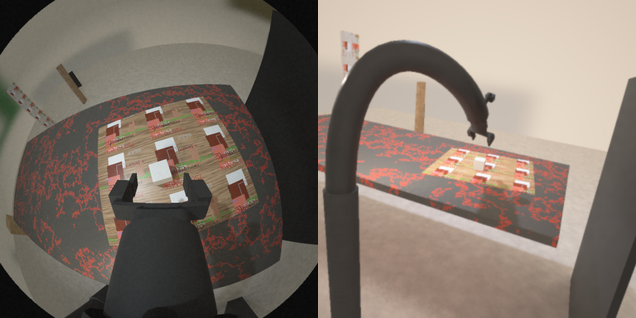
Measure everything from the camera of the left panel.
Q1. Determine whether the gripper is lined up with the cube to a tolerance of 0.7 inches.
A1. no

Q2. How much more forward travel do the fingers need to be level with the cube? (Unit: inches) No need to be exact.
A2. roughly 3 inches

